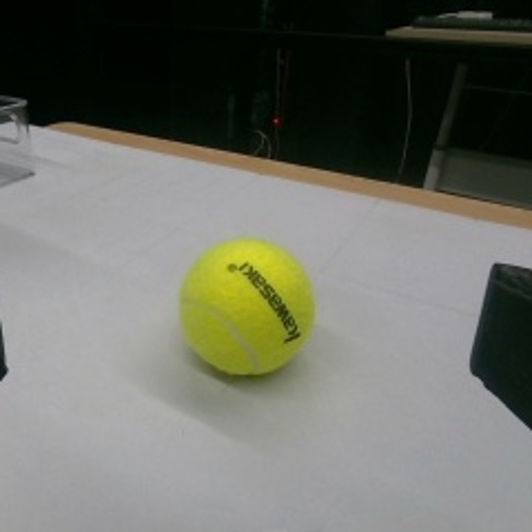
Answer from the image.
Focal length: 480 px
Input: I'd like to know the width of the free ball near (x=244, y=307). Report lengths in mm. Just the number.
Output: 61
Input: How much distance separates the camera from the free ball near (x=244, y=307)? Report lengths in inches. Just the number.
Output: 8.2
